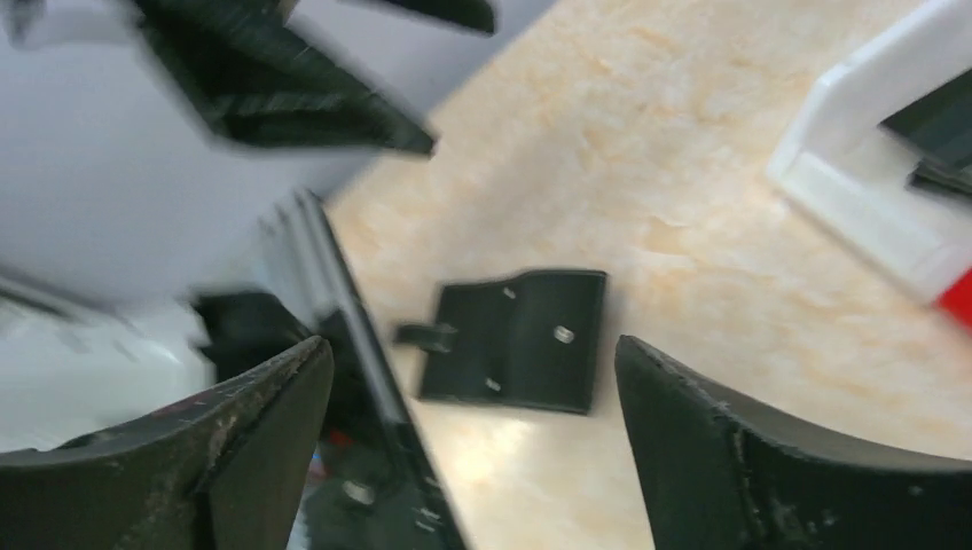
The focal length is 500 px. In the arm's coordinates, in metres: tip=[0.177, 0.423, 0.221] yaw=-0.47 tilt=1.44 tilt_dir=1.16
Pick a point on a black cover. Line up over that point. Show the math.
Black cover: at (501, 361)
Going straight down, the gripper lands at: (609, 473)
Error right in the image ≈ -0.065 m
Error up in the image ≈ 0.079 m
Image right, in the arm's axes = (cos(yaw), sin(yaw)) = (cos(-0.47), sin(-0.47)) = (0.892, -0.453)
Image up, in the arm's axes = (-sin(yaw), cos(yaw)) = (0.453, 0.892)
Move = error right · image right + error up · image up = -0.065 · (0.892, -0.453) + 0.079 · (0.453, 0.892) = (-0.022, 0.100) m
New position = tip + move = (0.177, 0.423) + (-0.022, 0.100) = (0.155, 0.523) m
Length of the move = √((-0.022)² + 0.100²) = 0.102 m
Lined up before the move (within 0.02 m)? 0.102 ≥ 0.02, so no
